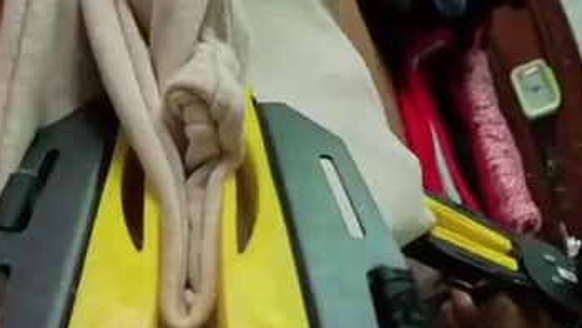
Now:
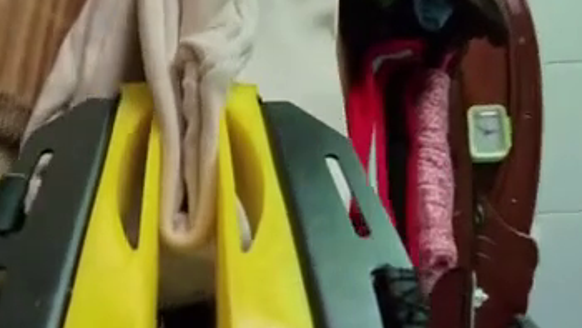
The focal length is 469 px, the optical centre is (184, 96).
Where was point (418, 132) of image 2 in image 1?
[471, 113]
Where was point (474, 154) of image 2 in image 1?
[529, 113]
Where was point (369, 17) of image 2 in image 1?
[396, 23]
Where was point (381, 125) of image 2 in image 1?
[436, 117]
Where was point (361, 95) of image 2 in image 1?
[409, 96]
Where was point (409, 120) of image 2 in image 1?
[460, 104]
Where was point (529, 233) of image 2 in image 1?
out of view
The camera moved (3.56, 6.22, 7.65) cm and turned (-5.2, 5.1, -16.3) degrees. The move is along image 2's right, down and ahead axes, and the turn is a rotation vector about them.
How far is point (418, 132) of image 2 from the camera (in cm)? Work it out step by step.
Match in image 1: (471, 113)
Lens distortion: too large to triangulate
Depth by eye ≈ 121.8 cm
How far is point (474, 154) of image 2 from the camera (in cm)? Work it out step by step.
Match in image 1: (529, 113)
Lens distortion: too large to triangulate
Depth by eye ≈ 163.5 cm
